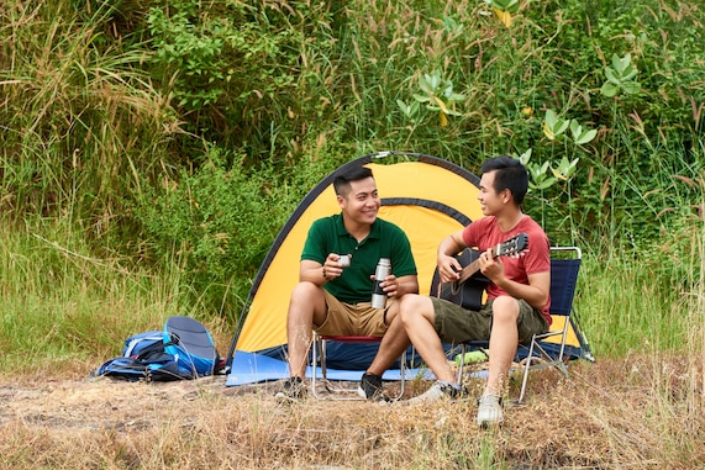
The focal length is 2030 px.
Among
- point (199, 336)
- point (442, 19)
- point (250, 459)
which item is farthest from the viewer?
point (442, 19)

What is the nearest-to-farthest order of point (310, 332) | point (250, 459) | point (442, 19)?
point (250, 459) → point (310, 332) → point (442, 19)

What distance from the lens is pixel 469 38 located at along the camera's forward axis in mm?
14435

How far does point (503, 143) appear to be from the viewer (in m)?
14.0

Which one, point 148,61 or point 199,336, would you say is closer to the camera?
point 199,336

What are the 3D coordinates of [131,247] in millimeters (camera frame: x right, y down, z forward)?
(-1545, 86, 14176)

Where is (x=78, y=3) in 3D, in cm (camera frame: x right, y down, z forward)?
(-206, -175, 1525)

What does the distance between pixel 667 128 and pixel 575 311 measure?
206 centimetres

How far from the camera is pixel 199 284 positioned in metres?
13.7

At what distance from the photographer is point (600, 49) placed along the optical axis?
14.5 meters

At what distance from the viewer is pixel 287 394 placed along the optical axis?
31.1ft

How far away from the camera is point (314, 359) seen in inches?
382

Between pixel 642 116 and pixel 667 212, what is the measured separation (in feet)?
3.20

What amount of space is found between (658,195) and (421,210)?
2.39m

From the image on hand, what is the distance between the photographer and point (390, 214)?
39.7ft

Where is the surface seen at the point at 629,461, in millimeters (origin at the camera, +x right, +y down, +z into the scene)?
(1022, 839, 7501)

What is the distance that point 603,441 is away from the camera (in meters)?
7.79

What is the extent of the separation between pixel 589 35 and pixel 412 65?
133cm

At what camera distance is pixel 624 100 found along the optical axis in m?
14.4

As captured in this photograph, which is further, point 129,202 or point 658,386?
point 129,202

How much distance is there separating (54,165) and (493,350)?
6100 mm

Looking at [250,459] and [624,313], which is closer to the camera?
[250,459]

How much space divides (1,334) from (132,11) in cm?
431
